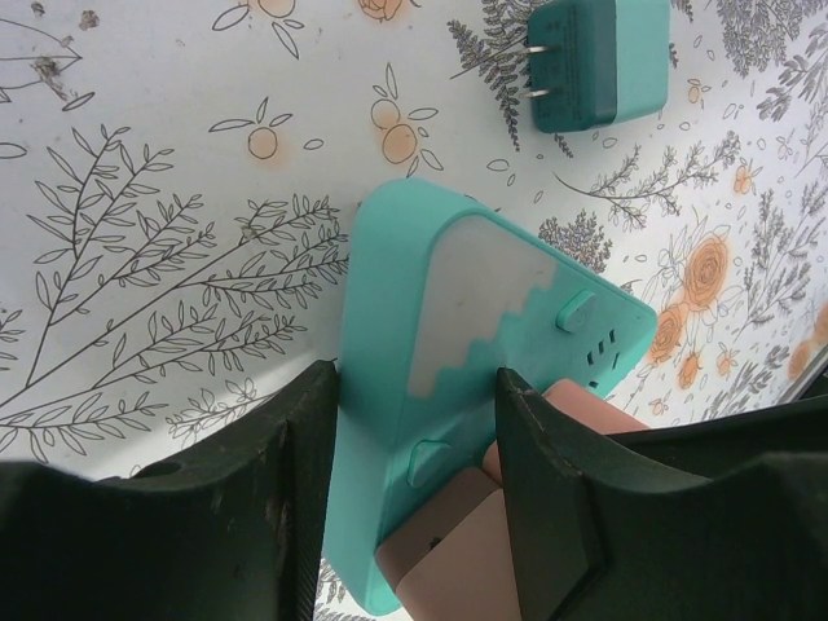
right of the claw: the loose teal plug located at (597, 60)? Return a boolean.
True
